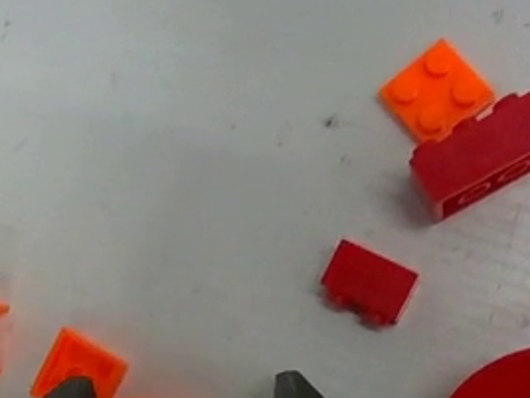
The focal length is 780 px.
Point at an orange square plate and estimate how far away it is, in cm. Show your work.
Pixel: (434, 88)
Endpoints: (402, 123), (470, 66)
Apparent span = √((470 - 402)² + (123 - 66)²) = 89 px
Physical span ≈ 1.6 cm
Depth = focal length × physical span / apparent span = 780 × 1.6 / 89 = 14.0 cm
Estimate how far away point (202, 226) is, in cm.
16.2
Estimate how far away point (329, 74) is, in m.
0.159
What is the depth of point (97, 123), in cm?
17.2
